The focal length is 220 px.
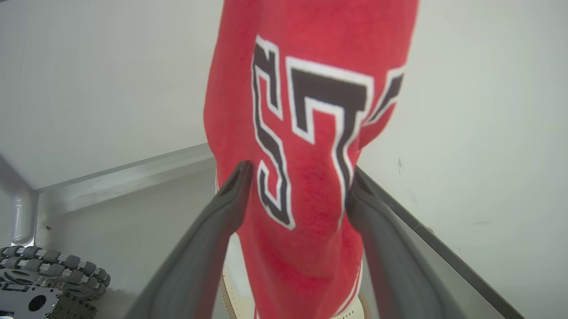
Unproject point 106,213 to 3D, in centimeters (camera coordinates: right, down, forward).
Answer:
(-50.5, 10.1, 60.3)

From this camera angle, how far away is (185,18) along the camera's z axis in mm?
520

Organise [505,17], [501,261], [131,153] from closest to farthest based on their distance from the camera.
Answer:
[505,17]
[501,261]
[131,153]

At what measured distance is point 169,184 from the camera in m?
0.674

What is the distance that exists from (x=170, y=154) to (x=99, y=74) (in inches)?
10.87

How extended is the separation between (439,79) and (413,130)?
152 mm

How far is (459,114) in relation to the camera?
0.562m

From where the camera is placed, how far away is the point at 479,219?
0.581 m

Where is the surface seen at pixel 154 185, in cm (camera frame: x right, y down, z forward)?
(-40.5, 2.4, 67.3)

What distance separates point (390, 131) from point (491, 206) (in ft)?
1.134

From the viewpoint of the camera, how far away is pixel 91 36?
46.5cm

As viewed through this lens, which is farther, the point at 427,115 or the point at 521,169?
the point at 427,115

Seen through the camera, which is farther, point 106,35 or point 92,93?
point 92,93

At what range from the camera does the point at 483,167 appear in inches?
21.39

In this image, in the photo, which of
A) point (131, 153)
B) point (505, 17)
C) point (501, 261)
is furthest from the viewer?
point (131, 153)

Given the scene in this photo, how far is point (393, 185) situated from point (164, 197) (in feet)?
2.468

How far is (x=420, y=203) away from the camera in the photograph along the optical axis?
71.5 centimetres

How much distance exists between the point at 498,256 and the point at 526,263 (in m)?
0.058

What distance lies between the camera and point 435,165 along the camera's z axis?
0.645 m

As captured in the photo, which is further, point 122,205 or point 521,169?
point 122,205

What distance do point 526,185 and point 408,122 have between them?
0.324 m

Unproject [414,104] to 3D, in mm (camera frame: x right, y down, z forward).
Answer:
(387, -219, 653)

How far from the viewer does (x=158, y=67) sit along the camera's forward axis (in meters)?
0.597
